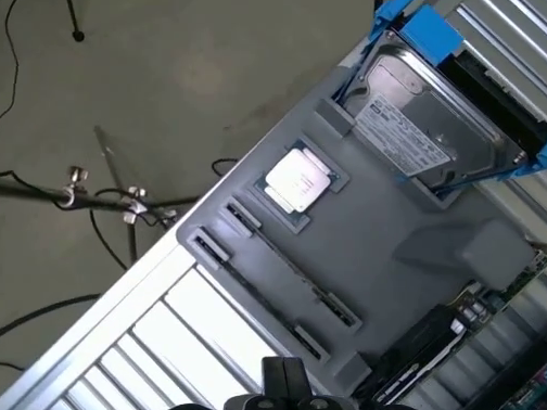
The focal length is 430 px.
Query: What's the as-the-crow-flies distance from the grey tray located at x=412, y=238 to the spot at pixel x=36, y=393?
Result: ~34.3 cm
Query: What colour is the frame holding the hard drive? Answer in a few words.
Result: Bright blue
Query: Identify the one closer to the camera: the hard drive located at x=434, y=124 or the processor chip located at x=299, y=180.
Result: the hard drive
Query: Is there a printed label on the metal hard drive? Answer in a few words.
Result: Yes, there is.
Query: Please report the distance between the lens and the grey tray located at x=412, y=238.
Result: ~35.1 cm
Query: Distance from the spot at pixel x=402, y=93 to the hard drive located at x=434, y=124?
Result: ~2.6 cm
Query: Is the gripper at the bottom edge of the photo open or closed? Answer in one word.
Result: Closed
